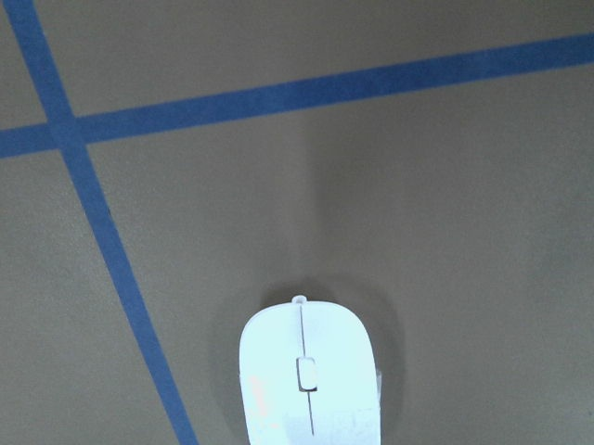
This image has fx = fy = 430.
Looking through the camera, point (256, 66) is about 15.5 cm away.
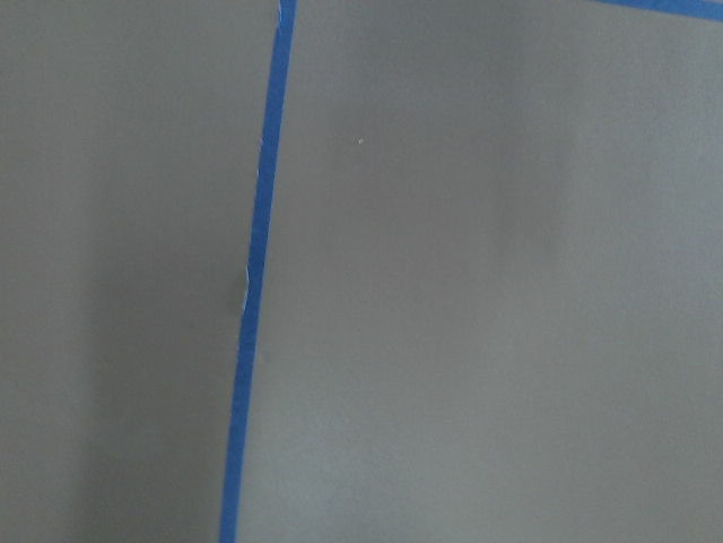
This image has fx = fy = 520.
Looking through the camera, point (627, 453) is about 33.5 cm away.
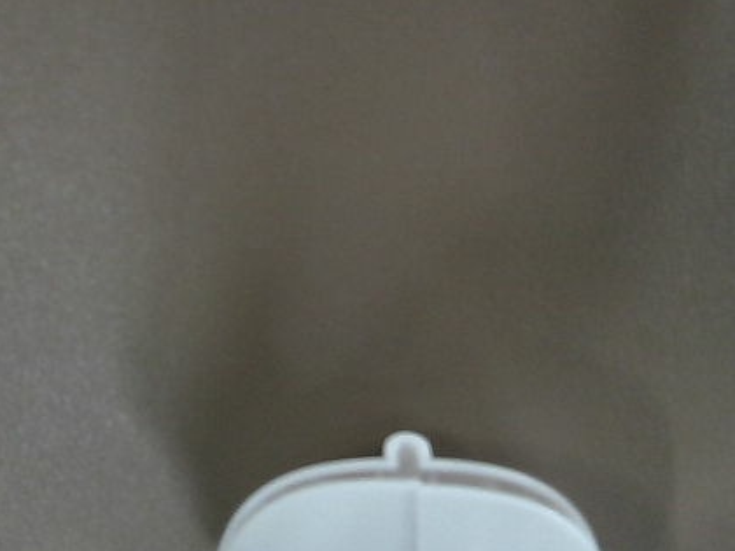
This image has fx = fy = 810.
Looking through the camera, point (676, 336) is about 11.6 cm away.
